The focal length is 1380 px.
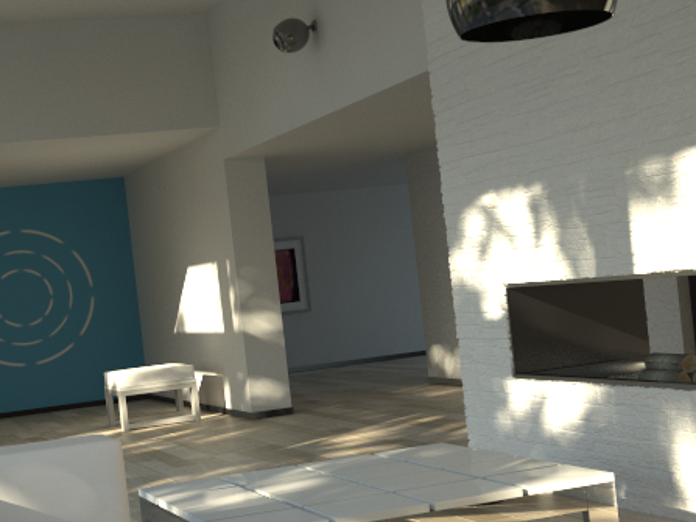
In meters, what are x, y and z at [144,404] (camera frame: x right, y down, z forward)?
(-1.92, 1.35, 12.87)

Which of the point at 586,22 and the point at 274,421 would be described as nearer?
the point at 586,22

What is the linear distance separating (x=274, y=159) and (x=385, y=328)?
5.12m

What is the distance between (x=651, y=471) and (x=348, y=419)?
4605mm

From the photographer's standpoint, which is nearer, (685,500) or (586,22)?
(586,22)

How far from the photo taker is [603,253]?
207 inches

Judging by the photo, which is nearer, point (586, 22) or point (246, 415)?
point (586, 22)

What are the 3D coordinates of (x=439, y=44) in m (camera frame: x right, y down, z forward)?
(0.41, -0.98, 6.38)

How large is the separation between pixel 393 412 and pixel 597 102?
488 cm

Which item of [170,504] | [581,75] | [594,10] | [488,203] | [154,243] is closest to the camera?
[594,10]

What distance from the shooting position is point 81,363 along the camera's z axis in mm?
13236

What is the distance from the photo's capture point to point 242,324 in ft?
33.7

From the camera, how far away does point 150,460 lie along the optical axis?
836cm

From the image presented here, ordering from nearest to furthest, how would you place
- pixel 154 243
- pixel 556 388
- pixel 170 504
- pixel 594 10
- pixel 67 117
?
1. pixel 594 10
2. pixel 170 504
3. pixel 556 388
4. pixel 67 117
5. pixel 154 243

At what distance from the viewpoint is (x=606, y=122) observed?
5.18 metres

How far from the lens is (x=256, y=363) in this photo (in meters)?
10.3

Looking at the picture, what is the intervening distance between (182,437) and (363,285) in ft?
20.3

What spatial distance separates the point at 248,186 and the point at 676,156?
5848mm

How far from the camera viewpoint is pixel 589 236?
5.35 m

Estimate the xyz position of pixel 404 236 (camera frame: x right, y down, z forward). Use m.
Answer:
(0.62, -0.28, 15.72)

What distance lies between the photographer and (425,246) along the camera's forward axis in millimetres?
11701

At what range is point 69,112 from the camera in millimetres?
9875

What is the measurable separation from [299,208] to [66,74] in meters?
5.65
